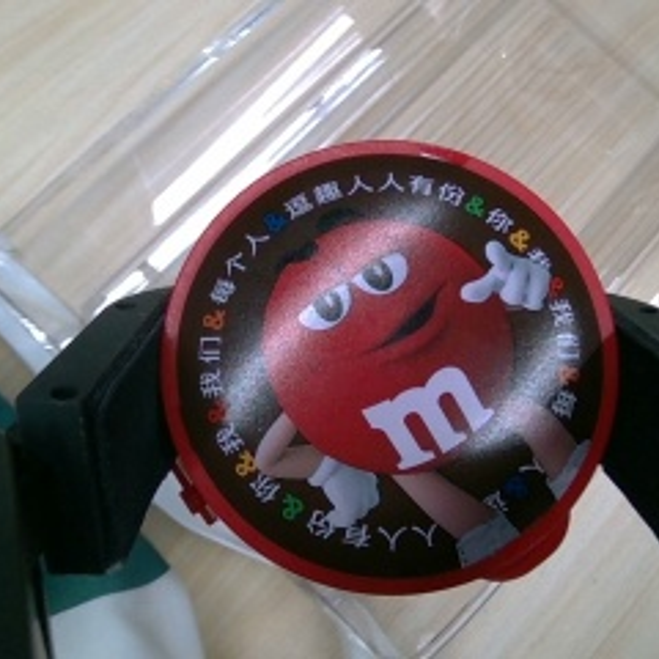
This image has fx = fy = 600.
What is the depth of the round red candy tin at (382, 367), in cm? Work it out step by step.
True span ≈ 5.9 cm
Edge pixels: (163, 367), (613, 367)
Apparent span = 613 - 163 = 450 px
Depth = focal length · true span / apparent span = 600 · 5.9 / 450 = 7.9 cm
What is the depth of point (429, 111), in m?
0.259
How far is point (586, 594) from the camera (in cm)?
23.2
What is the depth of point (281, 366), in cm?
7.6
